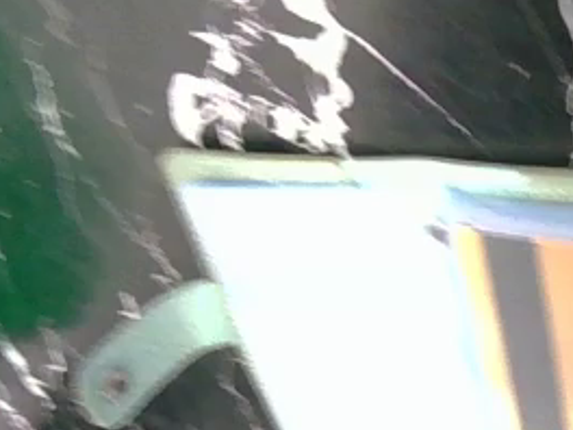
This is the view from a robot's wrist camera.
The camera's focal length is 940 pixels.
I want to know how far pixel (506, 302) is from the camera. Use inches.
around 7.5 inches
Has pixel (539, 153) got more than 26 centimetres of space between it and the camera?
no
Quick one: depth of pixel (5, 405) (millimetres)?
around 428 millimetres
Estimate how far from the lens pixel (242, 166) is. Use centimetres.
around 23.4 centimetres
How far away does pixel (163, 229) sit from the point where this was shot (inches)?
around 10.7 inches
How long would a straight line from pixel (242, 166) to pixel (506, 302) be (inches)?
around 3.0 inches
